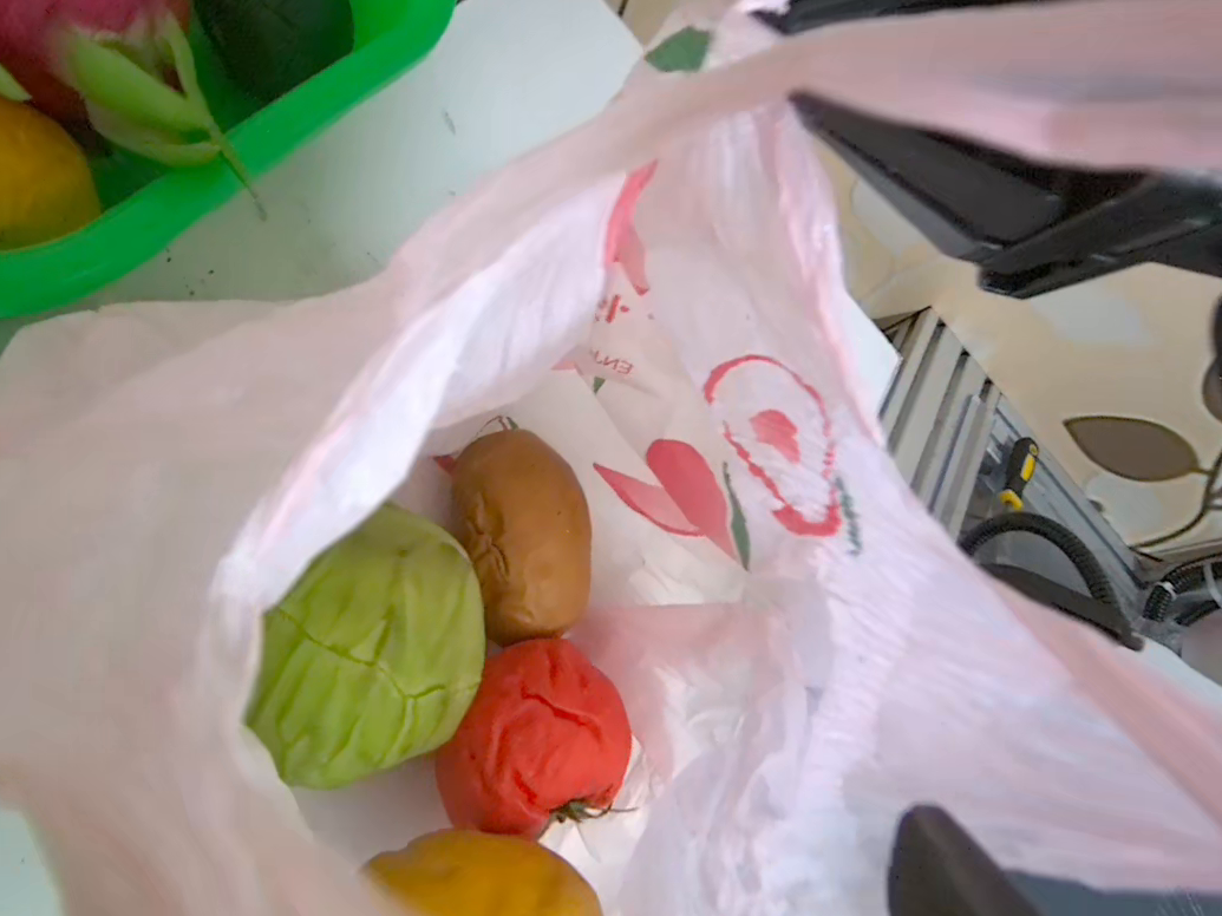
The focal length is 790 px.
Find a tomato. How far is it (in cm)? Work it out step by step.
Pixel: (535, 738)
Endpoints: (435, 776), (621, 701)
Size in the image = √((621 − 435)² + (776 − 701)²) = 201 px
True size ≈ 7.1 cm
Depth = focal length × true size ÷ size in the image = 790 × 7.1 ÷ 201 = 27.9 cm
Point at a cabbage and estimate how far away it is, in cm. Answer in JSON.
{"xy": [370, 653], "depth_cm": 24.1}
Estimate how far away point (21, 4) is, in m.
0.249
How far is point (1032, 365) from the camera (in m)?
0.606
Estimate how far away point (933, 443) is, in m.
0.562
